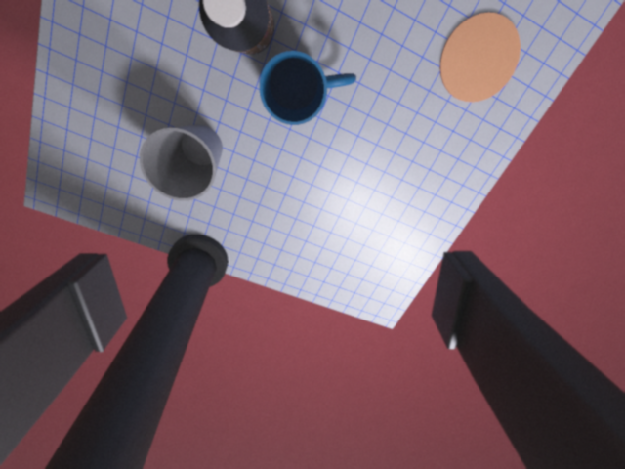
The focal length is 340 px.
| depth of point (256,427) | 1.959 m |
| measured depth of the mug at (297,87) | 0.425 m |
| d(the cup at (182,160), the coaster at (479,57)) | 0.403 m |
